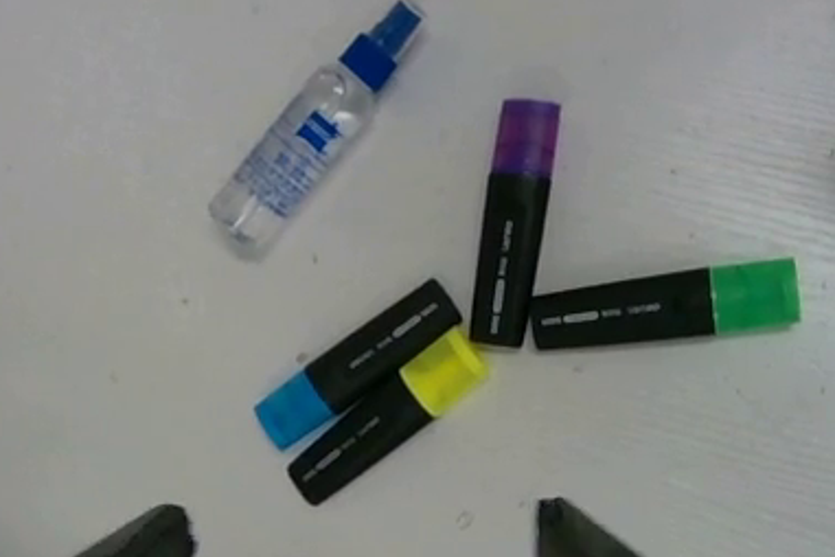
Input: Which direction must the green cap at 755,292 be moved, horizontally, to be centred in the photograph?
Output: left
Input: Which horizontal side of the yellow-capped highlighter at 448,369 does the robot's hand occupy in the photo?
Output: left
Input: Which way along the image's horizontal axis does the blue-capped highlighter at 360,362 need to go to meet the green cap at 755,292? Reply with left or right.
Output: right
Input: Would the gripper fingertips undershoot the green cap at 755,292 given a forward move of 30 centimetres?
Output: Nope
